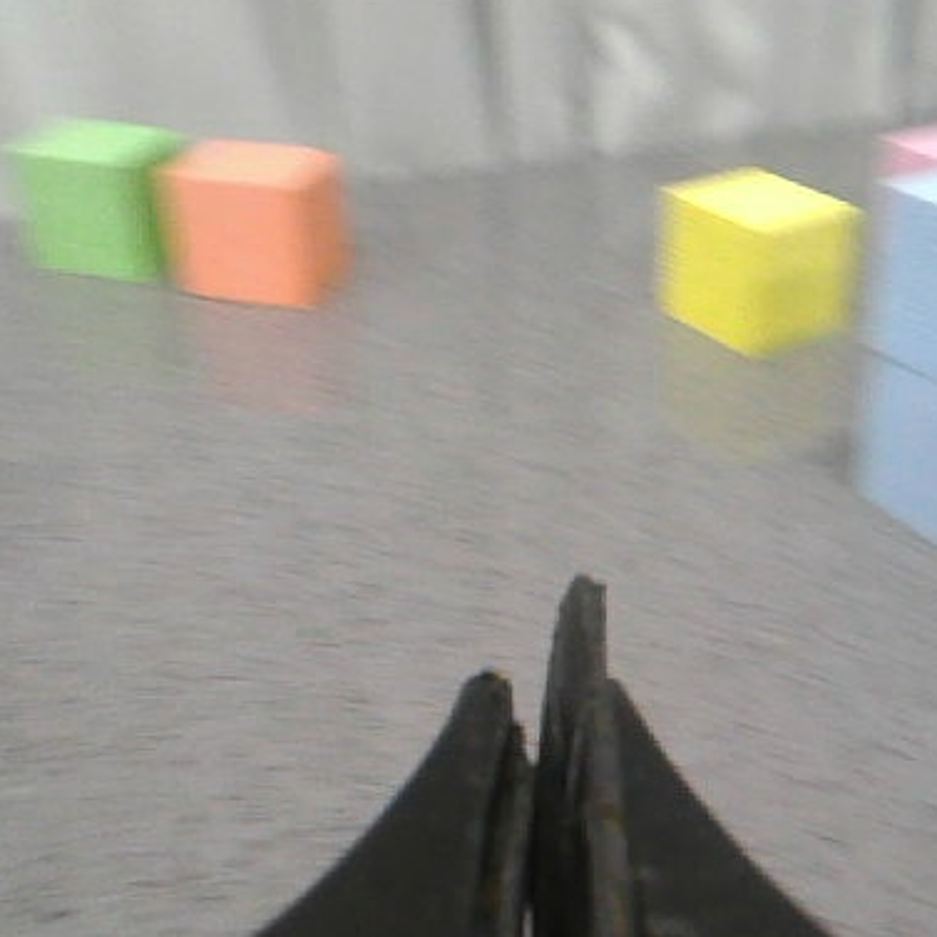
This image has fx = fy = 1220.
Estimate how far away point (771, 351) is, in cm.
56.5
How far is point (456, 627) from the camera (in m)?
0.391
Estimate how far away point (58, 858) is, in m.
0.310
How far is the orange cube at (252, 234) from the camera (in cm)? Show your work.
Physical size ≈ 7.9 cm
Opposite edges: (252, 142), (252, 301)
Size in the image = 301 − 142 = 159 px
Distance from the camera = focal length × physical size ÷ size in the image = 1220 × 7.9 ÷ 159 = 60.6 cm
